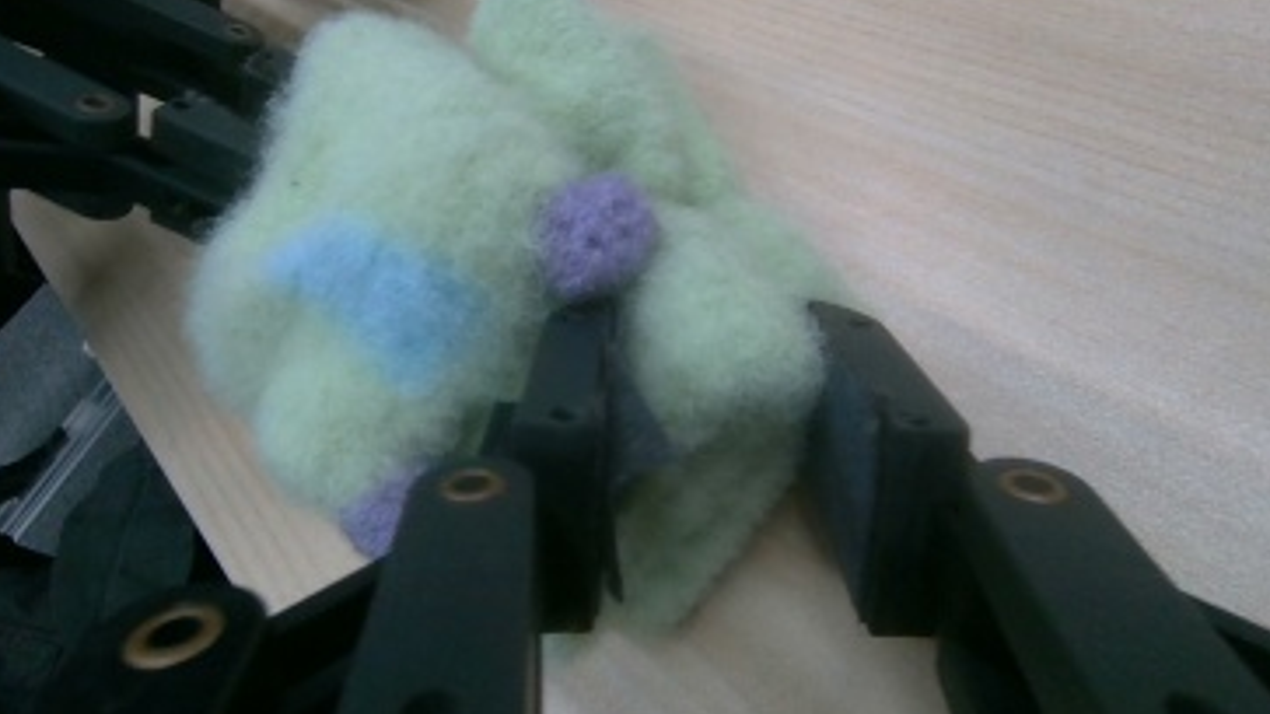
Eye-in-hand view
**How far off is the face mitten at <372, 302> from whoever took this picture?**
0.089 m

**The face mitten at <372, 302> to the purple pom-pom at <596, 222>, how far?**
0.028 m

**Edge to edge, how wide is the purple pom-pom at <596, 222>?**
0.014 m

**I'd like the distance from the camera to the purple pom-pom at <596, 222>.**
0.090 m

